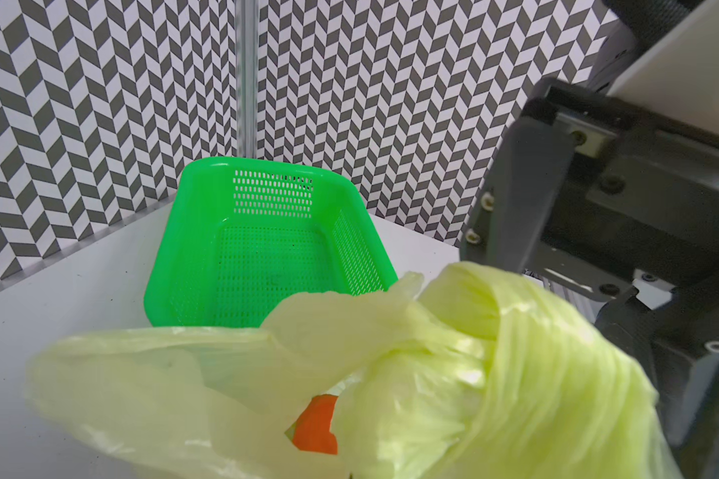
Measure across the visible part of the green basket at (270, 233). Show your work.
Physical size ≈ 26.3 cm
Opposite edges: (162, 241), (382, 244)
Size in the image = sqrt((382 - 162)^2 + (244 - 241)^2) = 220 px
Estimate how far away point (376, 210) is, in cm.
78.5
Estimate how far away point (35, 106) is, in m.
0.383
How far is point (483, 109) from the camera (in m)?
0.614
